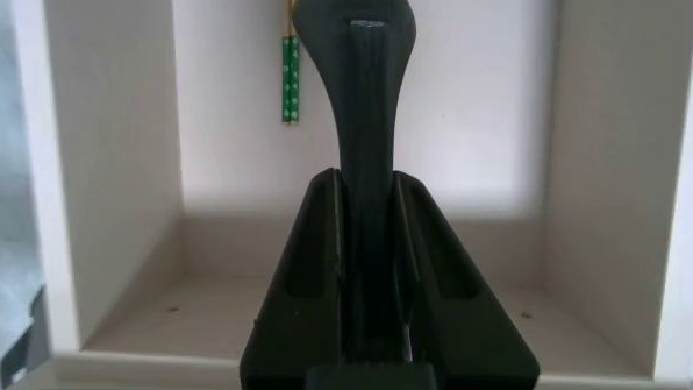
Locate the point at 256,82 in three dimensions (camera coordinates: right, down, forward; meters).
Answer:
(-0.079, -0.099, 0.330)

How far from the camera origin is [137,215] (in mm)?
280

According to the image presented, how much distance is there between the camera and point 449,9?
315 millimetres

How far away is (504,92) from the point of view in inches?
12.64

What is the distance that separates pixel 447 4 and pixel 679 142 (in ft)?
0.655

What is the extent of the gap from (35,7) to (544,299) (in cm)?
38.2

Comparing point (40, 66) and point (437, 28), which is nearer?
point (40, 66)

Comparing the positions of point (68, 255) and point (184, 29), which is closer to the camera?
point (68, 255)

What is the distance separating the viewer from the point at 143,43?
0.930ft

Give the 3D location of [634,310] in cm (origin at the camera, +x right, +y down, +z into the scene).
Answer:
(16.2, 6.5, 21.8)

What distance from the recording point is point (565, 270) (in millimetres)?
289

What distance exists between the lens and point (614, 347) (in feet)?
0.760

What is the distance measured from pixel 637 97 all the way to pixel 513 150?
0.372 ft

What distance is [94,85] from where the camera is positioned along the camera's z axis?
233 mm

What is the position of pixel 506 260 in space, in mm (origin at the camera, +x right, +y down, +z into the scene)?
(141, 57, 340)

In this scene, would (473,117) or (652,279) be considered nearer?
(652,279)

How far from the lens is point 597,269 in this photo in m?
0.250

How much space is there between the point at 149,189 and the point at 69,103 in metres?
0.095

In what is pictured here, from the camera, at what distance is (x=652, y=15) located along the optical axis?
0.675 ft

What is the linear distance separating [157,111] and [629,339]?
35.9 cm

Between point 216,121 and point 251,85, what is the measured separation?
1.76 inches
